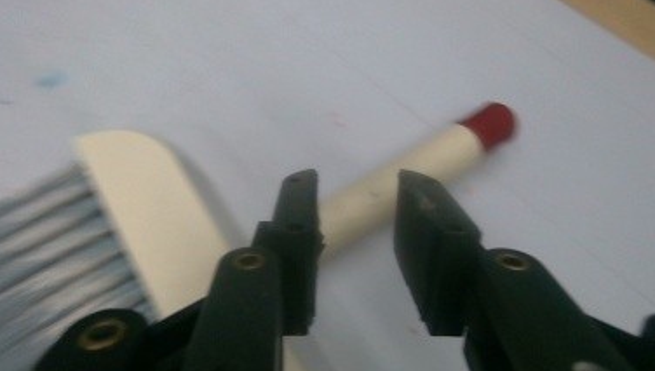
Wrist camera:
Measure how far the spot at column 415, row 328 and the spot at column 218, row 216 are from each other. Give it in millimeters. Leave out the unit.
95
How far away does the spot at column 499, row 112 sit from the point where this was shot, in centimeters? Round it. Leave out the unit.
19
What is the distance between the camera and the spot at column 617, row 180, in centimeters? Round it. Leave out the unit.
20
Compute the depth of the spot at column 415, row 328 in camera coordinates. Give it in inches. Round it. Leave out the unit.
6
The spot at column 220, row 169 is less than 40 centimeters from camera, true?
Yep.
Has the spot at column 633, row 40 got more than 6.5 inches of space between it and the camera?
Yep.
